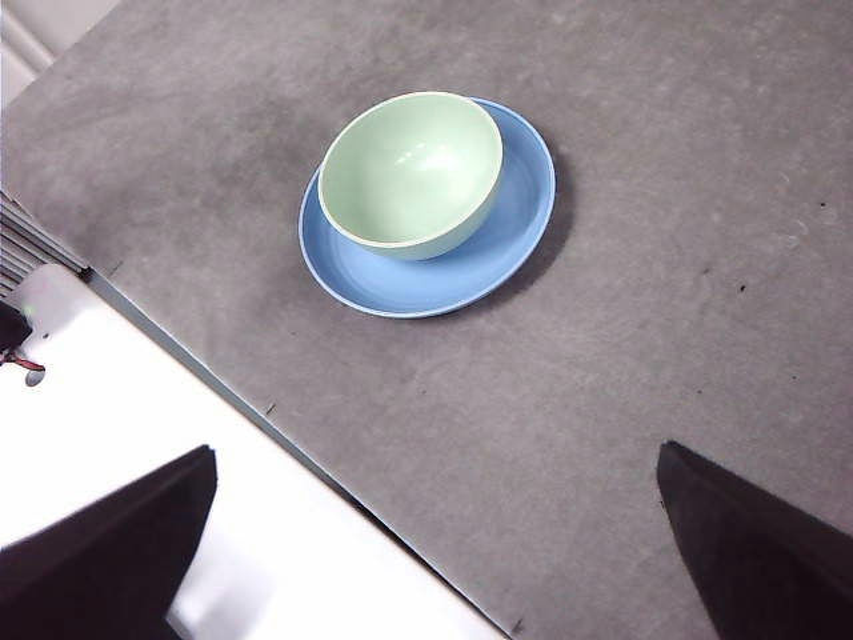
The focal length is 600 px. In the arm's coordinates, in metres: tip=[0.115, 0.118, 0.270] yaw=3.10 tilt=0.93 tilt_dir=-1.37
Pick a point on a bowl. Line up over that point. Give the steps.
Bowl: pixel (411, 166)
Going straight down, the gripper lands at: (569, 590)
Error right in the picture: about -0.091 m
Error up in the picture: about 0.304 m
Picture right, in the arm's axes = (cos(yaw), sin(yaw)) = (cos(3.10), sin(3.10)) = (-0.999, 0.042)
Picture up, in the arm's axes = (-sin(yaw), cos(yaw)) = (-0.042, -0.999)
Move = error right * picture right + error up * picture up = -0.091 * (-0.999, 0.042) + 0.304 * (-0.042, -0.999) = (0.078, -0.308) m
New position = tip + move = (0.115, 0.118) + (0.078, -0.308) = (0.193, -0.190) m
Distance to move = sqrt(0.078^2 + (-0.308)^2) = 0.318 m
Already lined up (within 0.02 m)? 0.318 >= 0.02, so no
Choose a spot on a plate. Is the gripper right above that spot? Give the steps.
Plate: pixel (519, 215)
Going straight down, the gripper lands at: (569, 590)
Error right in the picture: about -0.010 m
Error up in the picture: about 0.252 m
Picture right, in the arm's axes = (cos(yaw), sin(yaw)) = (cos(3.10), sin(3.10)) = (-0.999, 0.042)
Picture up, in the arm's axes = (-sin(yaw), cos(yaw)) = (-0.042, -0.999)
Move = error right * picture right + error up * picture up = -0.010 * (-0.999, 0.042) + 0.252 * (-0.042, -0.999) = (-0.001, -0.252) m
New position = tip + move = (0.115, 0.118) + (-0.001, -0.252) = (0.114, -0.134) m
Distance to move = sqrt((-0.001)^2 + (-0.252)^2) = 0.252 m
Lined up (within 0.02 m)? 0.252 >= 0.02, so no
